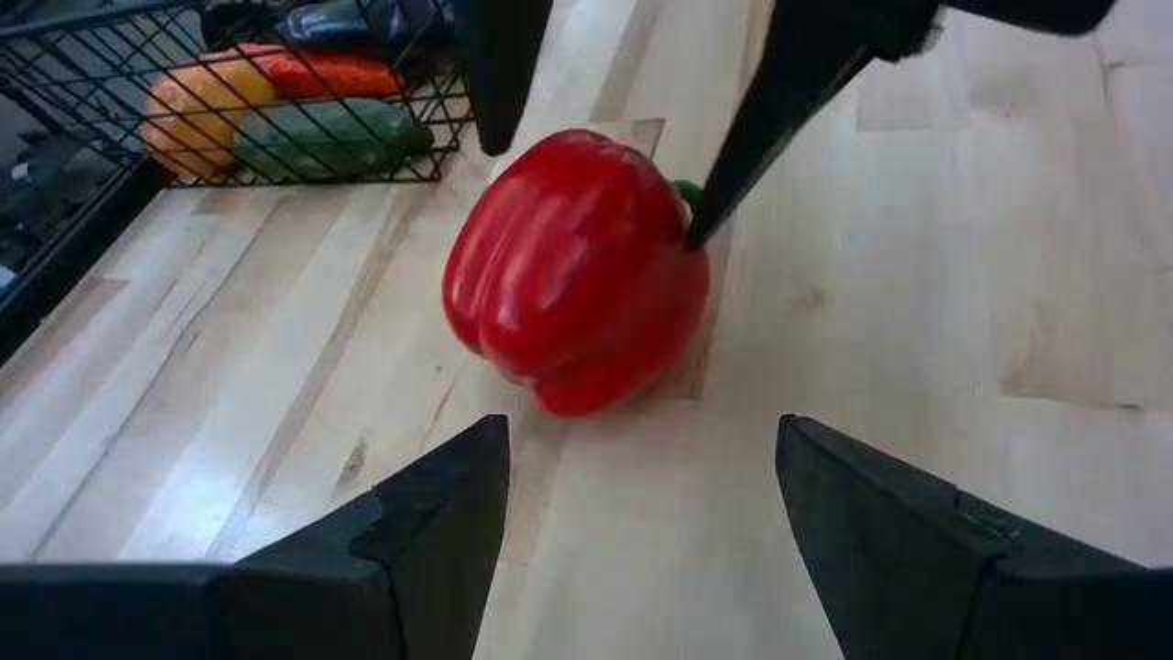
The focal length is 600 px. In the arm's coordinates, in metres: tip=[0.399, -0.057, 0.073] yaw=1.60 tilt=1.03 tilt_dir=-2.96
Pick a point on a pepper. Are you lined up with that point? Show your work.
Pepper: at (576, 281)
Where the gripper would land if it went straight down: (697, 569)
Error right in the picture ≈ -0.018 m
Error up in the picture ≈ 0.057 m
Picture right, in the arm's axes = (cos(yaw), sin(yaw)) = (cos(1.60), sin(1.60)) = (-0.029, 1.000)
Picture up, in the arm's axes = (-sin(yaw), cos(yaw)) = (-1.000, -0.029)
Move = error right · picture right + error up · picture up = -0.018 · (-0.029, 1.000) + 0.057 · (-1.000, -0.029) = (-0.056, -0.020) m
Goal = tip + move = (0.399, -0.057) + (-0.056, -0.020) = (0.343, -0.077) m
Distance to move = √((-0.056)² + (-0.020)²) = 0.059 m
Lined up (within 0.02 m)? 0.059 ≥ 0.02, so no
